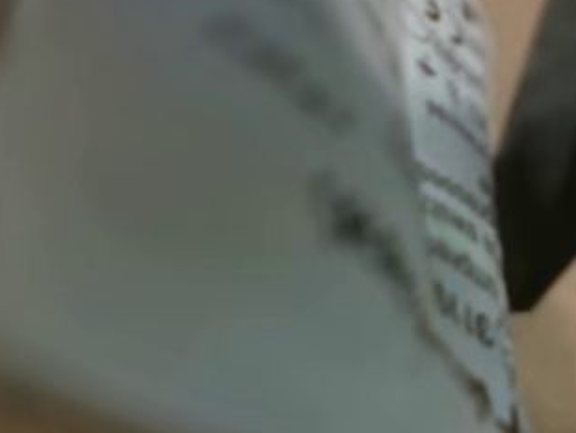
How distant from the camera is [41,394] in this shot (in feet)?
0.347

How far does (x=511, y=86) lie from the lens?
0.144m

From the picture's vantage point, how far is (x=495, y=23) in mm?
152

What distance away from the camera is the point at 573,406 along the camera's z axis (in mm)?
117

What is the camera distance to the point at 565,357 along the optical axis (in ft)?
0.396

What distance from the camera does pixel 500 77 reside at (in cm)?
14.5

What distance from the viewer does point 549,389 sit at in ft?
0.386
